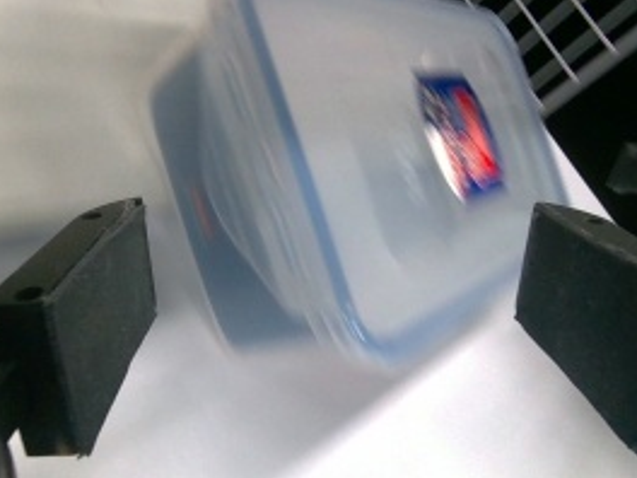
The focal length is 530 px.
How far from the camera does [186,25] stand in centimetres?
27.3

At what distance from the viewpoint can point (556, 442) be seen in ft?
0.950

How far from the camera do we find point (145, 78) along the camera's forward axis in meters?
0.232

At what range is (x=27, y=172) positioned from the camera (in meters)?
0.173

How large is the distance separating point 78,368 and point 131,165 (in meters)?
0.141

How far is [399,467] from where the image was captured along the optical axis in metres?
0.211

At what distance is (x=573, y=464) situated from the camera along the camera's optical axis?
0.289 metres

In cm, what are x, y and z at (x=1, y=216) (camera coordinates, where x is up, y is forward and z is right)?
(0.7, 16.0, -9.9)

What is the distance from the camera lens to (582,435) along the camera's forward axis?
1.017 ft

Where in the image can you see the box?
(358, 162)

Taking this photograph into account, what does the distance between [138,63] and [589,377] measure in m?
0.218

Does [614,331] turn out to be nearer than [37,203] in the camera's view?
Yes

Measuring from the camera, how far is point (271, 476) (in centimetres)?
17.4

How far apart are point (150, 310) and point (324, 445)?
0.110 metres

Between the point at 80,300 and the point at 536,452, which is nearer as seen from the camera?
the point at 80,300

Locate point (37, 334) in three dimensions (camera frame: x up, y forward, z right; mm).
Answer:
(-13, 69, -38)

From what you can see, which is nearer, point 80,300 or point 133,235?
point 80,300

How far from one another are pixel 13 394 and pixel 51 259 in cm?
2.0
